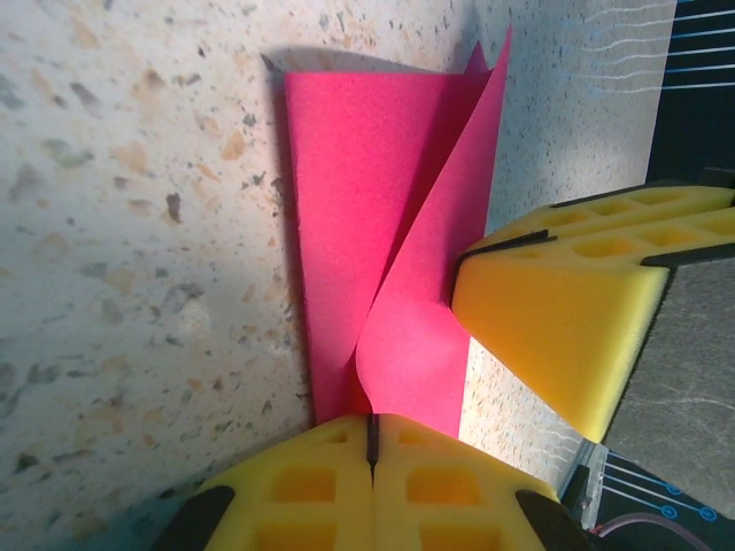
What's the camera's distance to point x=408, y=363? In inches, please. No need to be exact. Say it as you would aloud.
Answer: four inches
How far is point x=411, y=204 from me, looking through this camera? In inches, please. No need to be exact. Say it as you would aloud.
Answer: four inches
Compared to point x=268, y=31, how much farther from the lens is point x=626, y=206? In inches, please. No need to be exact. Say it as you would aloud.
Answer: two inches
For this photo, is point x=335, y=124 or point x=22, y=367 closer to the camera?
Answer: point x=22, y=367
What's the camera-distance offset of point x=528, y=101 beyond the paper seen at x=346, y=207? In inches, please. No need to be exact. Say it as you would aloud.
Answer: three inches
